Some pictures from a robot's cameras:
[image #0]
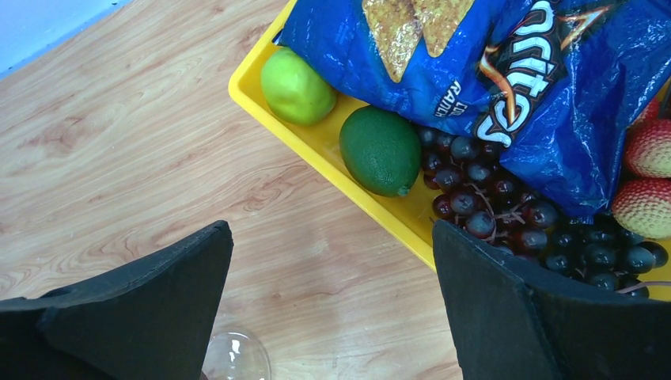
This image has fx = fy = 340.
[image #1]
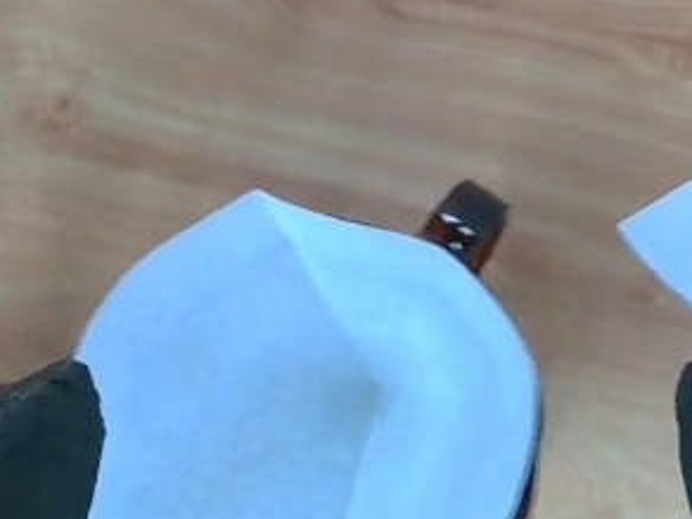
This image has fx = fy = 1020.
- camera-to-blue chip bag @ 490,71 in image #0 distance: 8 inches
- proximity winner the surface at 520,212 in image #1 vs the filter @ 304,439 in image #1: the filter @ 304,439 in image #1
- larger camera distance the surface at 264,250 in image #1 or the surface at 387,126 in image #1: the surface at 387,126 in image #1
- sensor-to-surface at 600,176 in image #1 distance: 17 inches
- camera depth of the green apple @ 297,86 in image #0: 11 inches
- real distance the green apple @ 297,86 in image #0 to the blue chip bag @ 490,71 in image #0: 6 inches
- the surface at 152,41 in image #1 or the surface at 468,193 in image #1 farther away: the surface at 152,41 in image #1
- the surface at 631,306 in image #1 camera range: 16 inches
